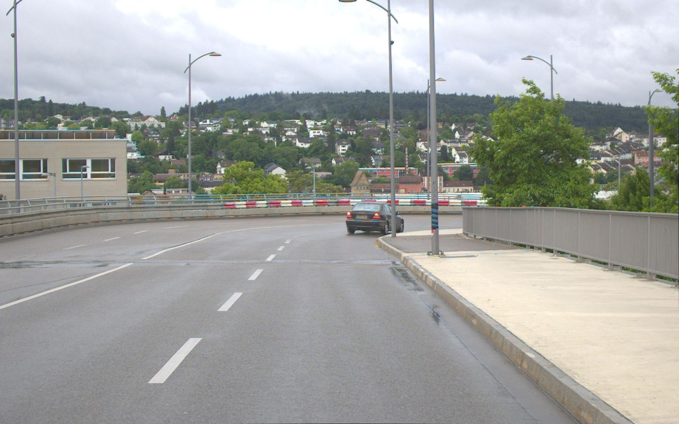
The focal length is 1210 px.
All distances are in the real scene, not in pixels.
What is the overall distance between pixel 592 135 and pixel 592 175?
4.48 feet

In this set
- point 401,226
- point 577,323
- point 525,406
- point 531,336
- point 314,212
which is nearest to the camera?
point 525,406

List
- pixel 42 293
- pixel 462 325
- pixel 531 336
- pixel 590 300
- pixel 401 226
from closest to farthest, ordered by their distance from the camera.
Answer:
1. pixel 531 336
2. pixel 462 325
3. pixel 590 300
4. pixel 42 293
5. pixel 401 226

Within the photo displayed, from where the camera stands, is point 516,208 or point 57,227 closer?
point 516,208

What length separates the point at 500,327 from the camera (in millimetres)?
12681

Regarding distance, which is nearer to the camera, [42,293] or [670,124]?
[42,293]

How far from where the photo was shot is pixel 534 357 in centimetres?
1040

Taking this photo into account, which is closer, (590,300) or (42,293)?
(590,300)

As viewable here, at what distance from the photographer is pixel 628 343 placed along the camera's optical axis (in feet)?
35.4

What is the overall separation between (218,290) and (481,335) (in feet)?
21.2

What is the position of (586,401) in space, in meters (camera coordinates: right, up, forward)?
(1.70, -1.32, 8.27)

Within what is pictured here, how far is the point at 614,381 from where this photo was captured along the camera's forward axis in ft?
28.9

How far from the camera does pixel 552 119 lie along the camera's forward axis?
3723 cm

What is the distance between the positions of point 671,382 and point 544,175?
95.9 feet

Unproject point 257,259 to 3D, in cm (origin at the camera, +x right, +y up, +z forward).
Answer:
(-180, -116, 2725)

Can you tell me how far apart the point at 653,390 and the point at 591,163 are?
3263 cm

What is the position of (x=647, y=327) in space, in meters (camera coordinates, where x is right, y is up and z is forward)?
(3.07, -1.17, 12.00)

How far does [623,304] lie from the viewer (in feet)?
46.8

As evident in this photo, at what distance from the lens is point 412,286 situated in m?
20.0

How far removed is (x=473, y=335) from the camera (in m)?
13.0

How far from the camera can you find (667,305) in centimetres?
1391

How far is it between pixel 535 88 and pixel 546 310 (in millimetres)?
25548

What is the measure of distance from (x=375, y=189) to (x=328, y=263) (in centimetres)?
4826
